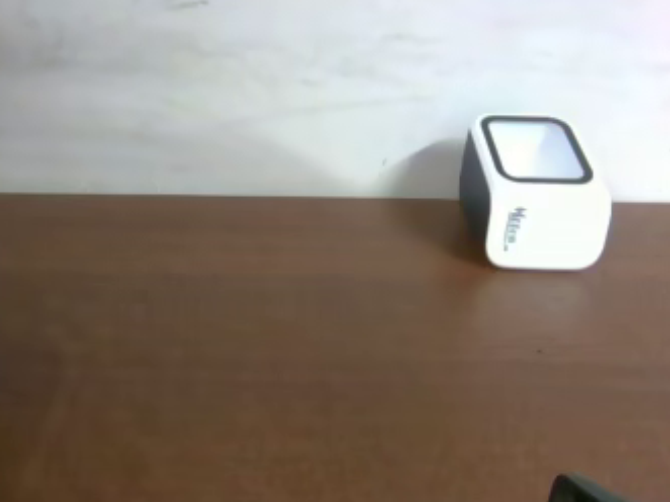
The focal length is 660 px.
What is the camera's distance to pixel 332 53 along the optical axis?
0.589 meters

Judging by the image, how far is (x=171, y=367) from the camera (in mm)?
388

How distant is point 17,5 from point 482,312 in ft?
1.485

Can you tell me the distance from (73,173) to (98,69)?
10.2 centimetres

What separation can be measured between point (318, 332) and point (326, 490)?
0.136m

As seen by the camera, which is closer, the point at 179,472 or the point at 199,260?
the point at 179,472

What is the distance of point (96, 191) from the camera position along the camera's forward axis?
614mm

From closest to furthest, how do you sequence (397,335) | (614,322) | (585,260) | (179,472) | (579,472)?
(179,472) < (579,472) < (397,335) < (614,322) < (585,260)

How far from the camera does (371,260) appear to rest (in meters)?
0.538

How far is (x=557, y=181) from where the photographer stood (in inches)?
21.10

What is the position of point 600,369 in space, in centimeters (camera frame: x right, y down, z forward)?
(16.2, 7.4, 43.5)

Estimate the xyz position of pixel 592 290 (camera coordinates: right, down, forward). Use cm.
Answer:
(18.8, 3.1, 52.6)

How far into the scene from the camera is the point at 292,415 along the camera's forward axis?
0.362 m

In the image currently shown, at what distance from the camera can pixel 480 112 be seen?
0.631 metres

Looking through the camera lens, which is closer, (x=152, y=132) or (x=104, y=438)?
(x=104, y=438)

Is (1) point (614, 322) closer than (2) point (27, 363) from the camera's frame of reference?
No

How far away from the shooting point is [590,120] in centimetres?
64.8

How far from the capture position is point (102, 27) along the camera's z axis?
55.1 cm

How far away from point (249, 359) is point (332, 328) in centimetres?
6.6

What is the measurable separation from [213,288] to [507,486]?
0.788 ft

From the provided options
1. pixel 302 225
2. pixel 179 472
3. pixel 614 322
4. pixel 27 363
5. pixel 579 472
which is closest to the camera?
pixel 179 472

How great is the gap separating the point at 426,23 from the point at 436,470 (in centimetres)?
39.4

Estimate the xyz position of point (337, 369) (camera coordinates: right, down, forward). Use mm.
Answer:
(0, 73, 405)
